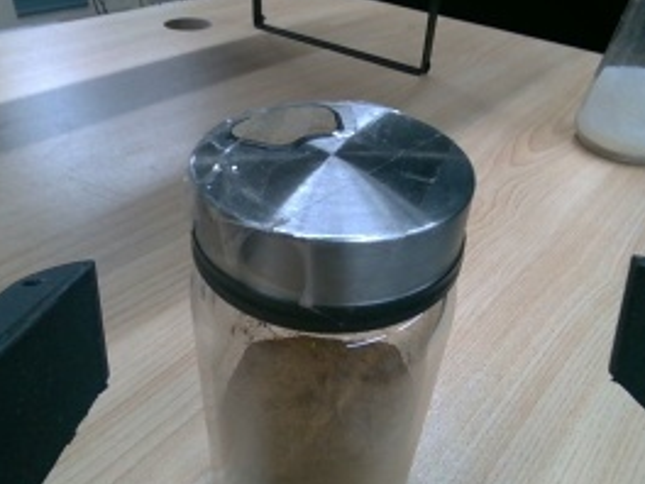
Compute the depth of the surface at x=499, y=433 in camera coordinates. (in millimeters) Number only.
172
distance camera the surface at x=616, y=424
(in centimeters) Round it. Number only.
18
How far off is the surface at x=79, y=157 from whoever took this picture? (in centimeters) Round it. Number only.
30
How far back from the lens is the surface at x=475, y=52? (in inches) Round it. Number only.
20
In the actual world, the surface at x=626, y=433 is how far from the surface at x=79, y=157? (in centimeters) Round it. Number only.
29
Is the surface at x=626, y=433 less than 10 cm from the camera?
no
